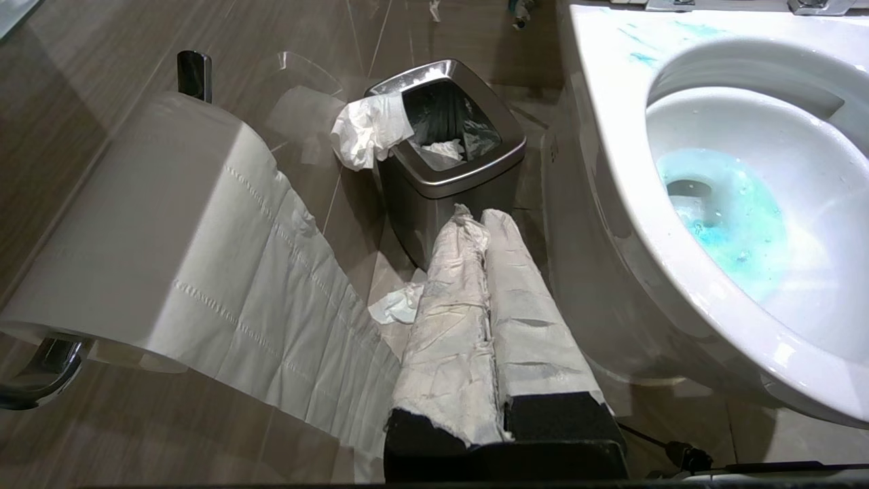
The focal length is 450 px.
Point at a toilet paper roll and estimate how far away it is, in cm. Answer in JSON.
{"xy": [156, 223], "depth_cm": 16.0}
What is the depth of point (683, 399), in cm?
73.3
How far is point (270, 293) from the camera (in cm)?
22.1
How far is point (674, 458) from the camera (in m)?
0.568
